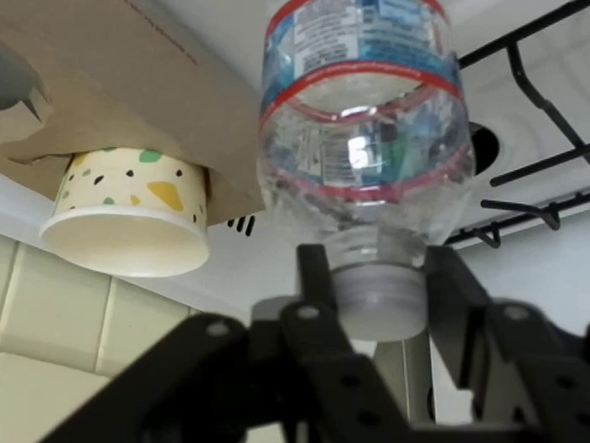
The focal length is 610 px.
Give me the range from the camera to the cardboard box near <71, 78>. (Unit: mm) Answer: 267 mm from the camera.
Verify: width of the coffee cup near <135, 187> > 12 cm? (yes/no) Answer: No.
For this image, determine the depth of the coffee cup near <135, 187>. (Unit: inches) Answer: It's roughly 11.9 in from the lens.
